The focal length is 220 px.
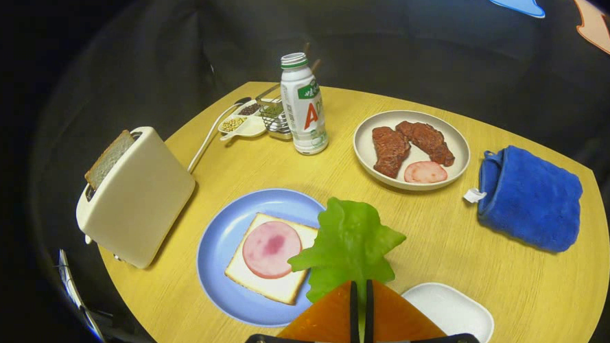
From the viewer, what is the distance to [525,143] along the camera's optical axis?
0.326 m

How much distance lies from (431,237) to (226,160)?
422 mm

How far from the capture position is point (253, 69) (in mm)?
785

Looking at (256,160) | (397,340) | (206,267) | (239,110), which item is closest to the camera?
(397,340)

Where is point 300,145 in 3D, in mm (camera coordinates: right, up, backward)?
(-10, 55, -406)

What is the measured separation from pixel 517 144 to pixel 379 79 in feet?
1.379

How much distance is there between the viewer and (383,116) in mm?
424

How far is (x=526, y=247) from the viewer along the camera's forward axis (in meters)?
0.182

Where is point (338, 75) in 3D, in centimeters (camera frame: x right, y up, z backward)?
(8.5, 34.3, -63.7)

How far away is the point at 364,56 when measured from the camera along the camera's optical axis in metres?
0.543

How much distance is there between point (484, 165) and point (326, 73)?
55.3 centimetres

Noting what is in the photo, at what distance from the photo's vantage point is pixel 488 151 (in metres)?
0.298

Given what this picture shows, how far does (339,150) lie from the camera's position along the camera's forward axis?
1.360 feet

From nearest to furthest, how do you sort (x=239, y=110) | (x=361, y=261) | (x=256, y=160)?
(x=361, y=261), (x=256, y=160), (x=239, y=110)

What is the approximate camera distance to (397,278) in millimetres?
219

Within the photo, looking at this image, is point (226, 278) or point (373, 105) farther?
point (373, 105)

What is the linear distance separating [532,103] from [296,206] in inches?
24.53

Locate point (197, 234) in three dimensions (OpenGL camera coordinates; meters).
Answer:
(-0.191, -0.113, -0.339)

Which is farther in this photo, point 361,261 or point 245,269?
point 245,269

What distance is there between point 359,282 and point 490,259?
0.218 meters

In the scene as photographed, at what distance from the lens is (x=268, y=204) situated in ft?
1.088

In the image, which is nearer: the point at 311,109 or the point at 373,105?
the point at 311,109
